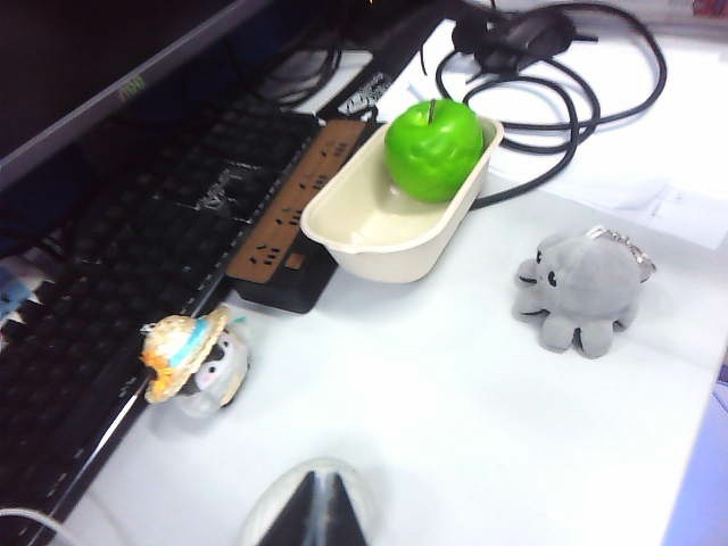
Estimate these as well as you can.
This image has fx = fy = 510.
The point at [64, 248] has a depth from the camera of 484 mm.
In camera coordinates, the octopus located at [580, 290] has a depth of 313 mm.
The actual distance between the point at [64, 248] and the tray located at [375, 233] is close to 295 mm.
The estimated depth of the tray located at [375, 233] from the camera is 430 mm.
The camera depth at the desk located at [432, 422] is 322 mm.
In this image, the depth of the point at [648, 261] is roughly 344 mm.
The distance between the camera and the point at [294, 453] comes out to 330 mm.
